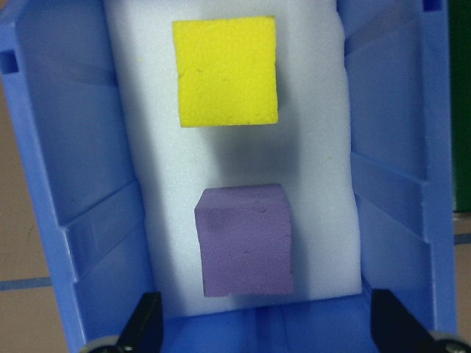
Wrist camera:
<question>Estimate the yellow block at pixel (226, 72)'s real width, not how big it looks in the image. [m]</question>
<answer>I'd estimate 0.056 meters.</answer>
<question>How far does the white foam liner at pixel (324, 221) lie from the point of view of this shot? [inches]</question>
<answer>About 10.8 inches.</answer>
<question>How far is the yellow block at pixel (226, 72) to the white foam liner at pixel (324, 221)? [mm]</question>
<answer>146 millimeters</answer>
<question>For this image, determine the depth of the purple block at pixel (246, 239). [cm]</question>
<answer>Roughly 21.5 centimeters from the viewpoint.</answer>
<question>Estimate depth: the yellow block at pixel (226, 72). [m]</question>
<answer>Looks like 0.196 meters.</answer>
